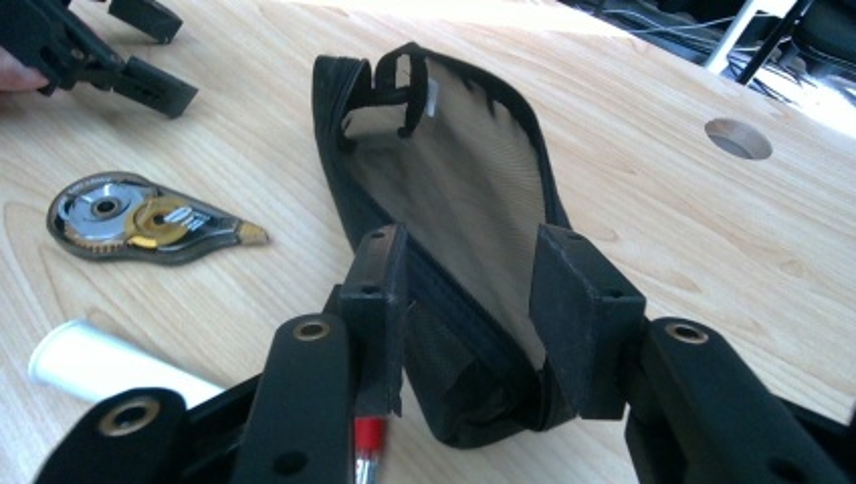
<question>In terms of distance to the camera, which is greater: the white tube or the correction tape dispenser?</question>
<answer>the correction tape dispenser</answer>
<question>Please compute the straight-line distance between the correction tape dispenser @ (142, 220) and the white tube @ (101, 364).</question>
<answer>about 7.8 centimeters</answer>
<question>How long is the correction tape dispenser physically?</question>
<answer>about 9.5 centimeters</answer>
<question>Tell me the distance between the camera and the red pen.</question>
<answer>about 16.7 centimeters</answer>
